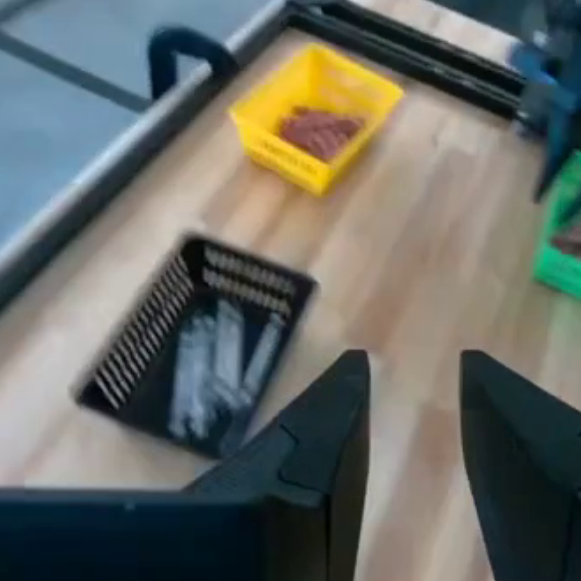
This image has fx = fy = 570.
(1) How far must the end effector move forward until its tips are level with the black bin at (209, 274), in centimeters?
Solution: 34.4 centimeters
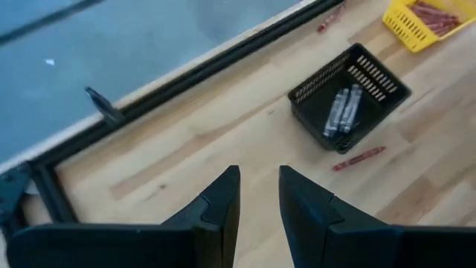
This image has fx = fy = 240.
(2) How far must the end effector move forward until its tips are level with the red crayon at (375, 151), in centimeters?
Solution: 25.0 centimeters
